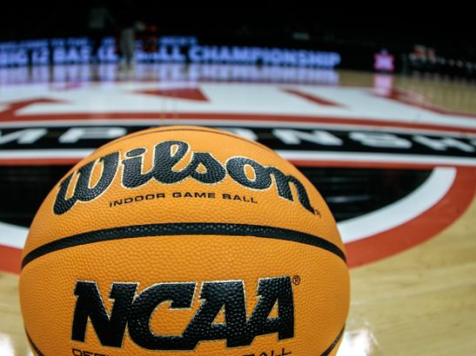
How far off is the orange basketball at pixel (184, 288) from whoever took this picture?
354 millimeters, roughly.

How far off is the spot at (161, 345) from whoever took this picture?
354 millimeters, roughly.

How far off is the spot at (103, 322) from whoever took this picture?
359 millimeters, roughly.

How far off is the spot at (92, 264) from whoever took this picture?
370 millimeters, roughly.

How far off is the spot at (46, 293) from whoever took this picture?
388 millimeters, roughly.

